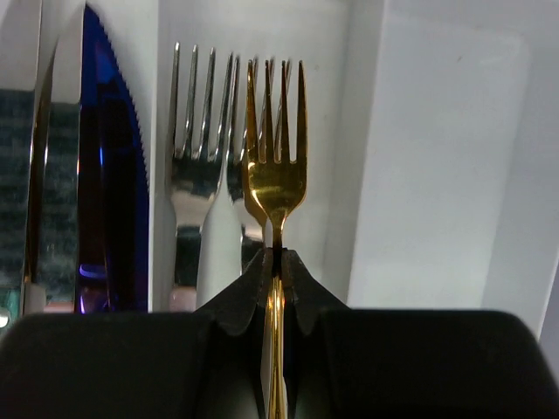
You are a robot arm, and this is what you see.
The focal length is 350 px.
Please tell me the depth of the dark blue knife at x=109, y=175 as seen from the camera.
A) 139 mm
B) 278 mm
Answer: A
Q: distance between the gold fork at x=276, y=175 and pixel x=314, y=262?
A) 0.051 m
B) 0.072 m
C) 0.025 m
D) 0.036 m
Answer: A
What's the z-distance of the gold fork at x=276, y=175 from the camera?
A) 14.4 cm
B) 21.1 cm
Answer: A
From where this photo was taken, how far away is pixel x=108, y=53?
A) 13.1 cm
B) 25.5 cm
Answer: A
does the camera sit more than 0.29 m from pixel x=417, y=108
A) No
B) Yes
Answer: A
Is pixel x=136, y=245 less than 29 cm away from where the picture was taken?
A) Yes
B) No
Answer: A
